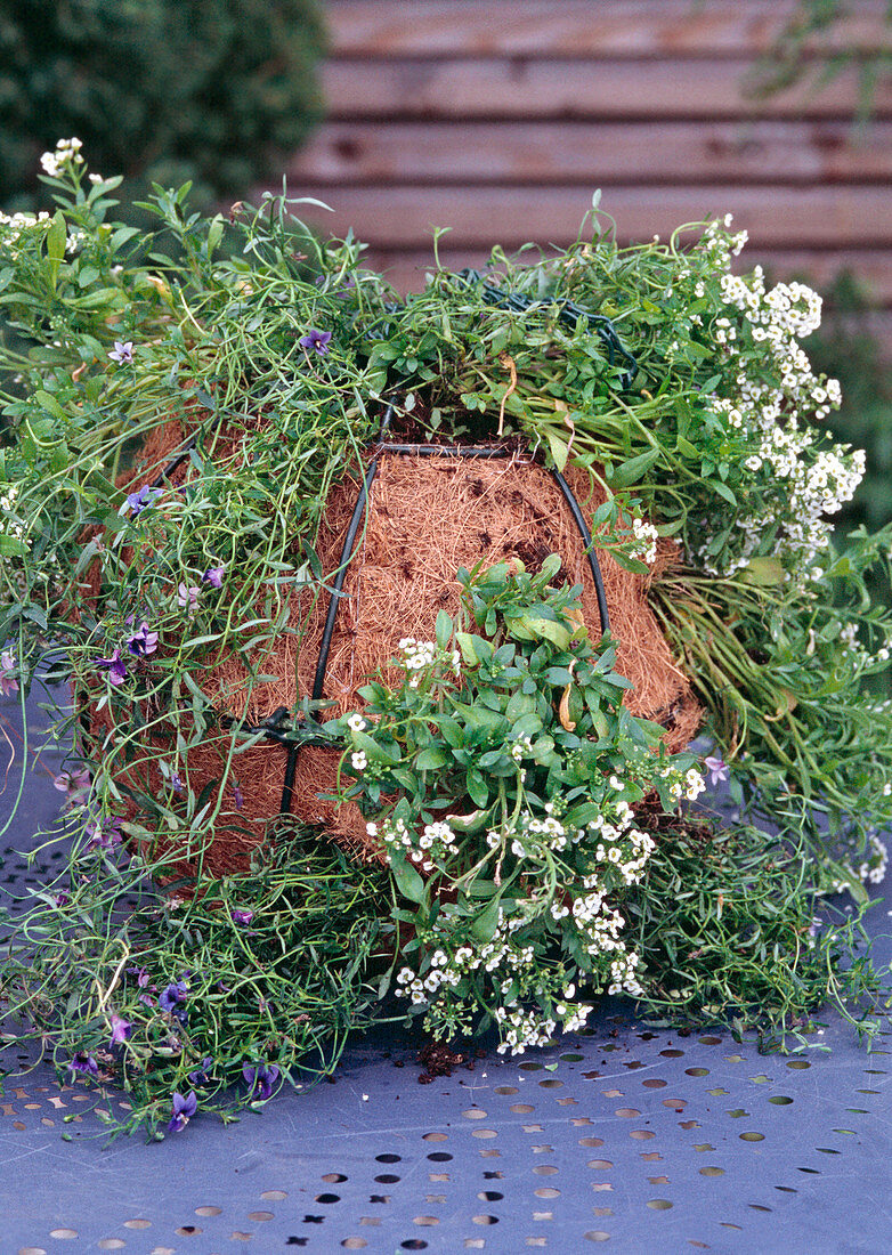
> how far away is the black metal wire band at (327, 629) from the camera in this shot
34 inches
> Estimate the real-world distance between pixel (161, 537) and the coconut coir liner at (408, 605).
5 inches
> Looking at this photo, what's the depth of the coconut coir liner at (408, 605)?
34 inches
